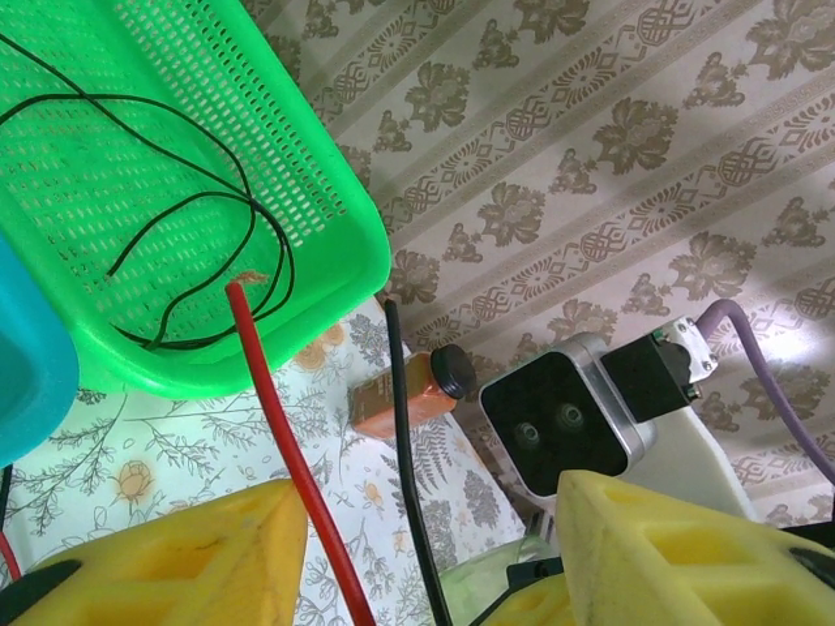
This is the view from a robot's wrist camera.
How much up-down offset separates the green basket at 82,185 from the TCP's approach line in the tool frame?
Target offset 4 mm up.

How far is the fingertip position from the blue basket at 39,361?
Looks like 154 mm.

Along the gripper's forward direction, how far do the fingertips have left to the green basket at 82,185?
About 262 mm.

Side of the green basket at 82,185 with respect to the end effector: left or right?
Left, no doubt.

